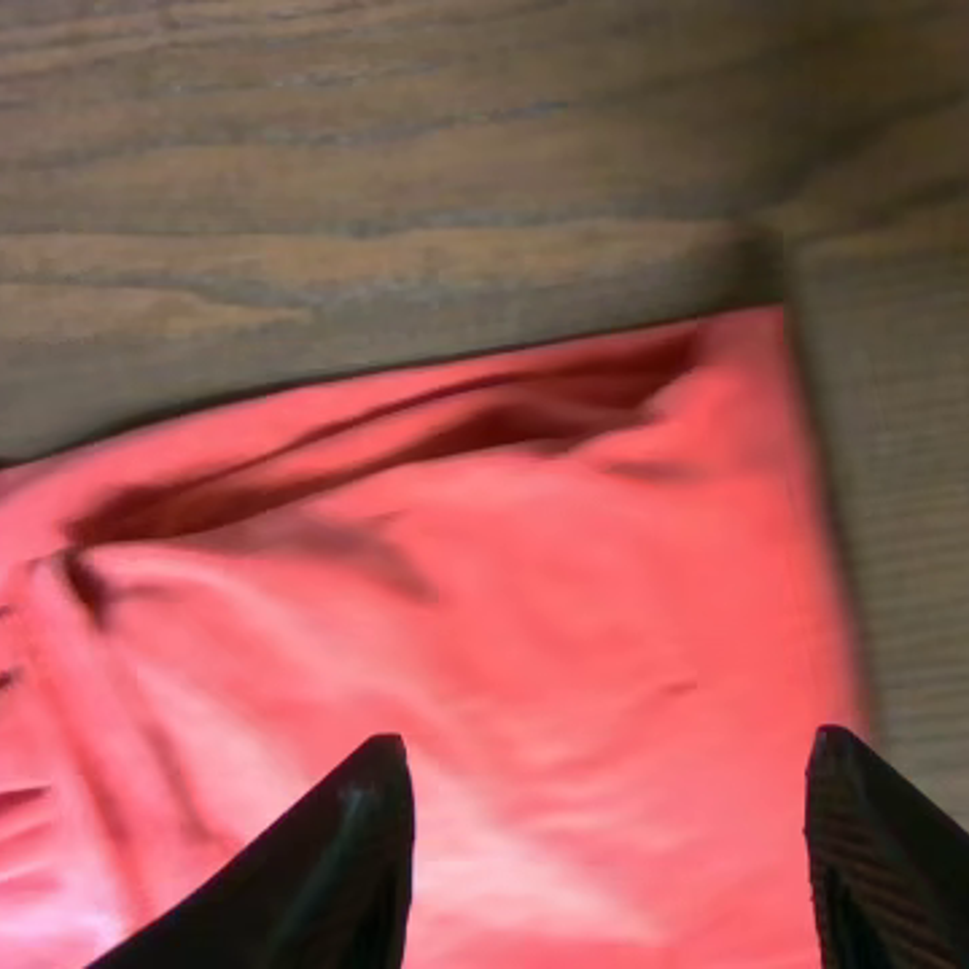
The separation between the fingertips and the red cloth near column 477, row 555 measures 14.7 centimetres.
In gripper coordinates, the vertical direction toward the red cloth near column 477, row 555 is down.
